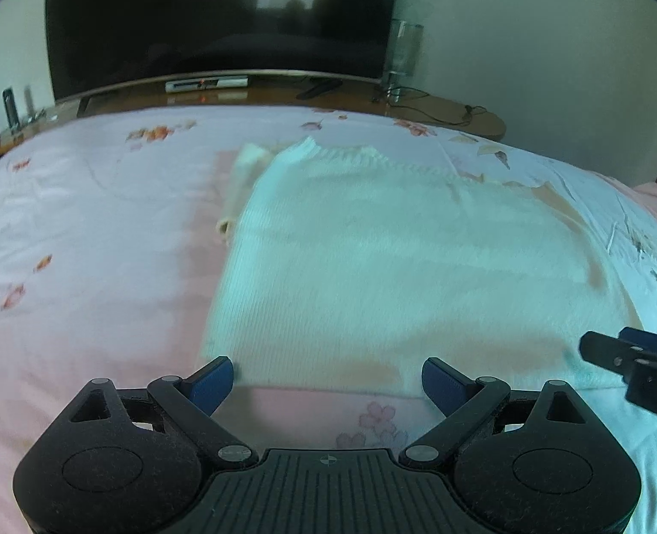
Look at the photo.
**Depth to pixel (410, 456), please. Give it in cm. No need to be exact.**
It's roughly 6 centimetres from the lens.

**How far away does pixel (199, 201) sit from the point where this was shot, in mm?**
Maybe 263 millimetres.

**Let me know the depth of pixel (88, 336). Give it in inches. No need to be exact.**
It's 6 inches away.

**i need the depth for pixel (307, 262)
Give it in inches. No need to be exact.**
The camera is 8 inches from pixel (307, 262).

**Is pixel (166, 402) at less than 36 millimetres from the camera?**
no

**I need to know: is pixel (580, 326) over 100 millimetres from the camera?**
yes

